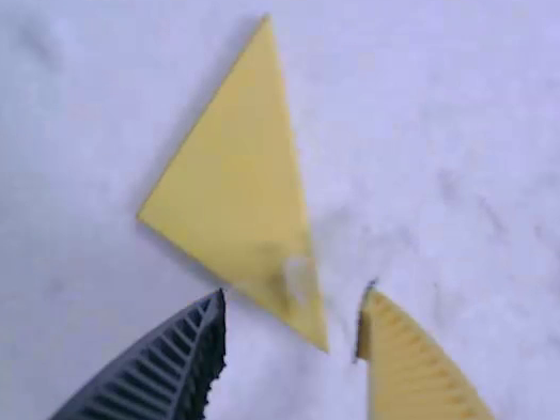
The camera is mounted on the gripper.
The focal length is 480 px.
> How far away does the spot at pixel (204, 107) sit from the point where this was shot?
14.2 cm
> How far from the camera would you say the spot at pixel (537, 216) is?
14.8 cm
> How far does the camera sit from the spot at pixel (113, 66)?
14.1 cm
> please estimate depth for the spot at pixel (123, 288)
14.7 cm
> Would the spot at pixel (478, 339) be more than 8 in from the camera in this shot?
nope
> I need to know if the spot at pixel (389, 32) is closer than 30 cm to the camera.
yep
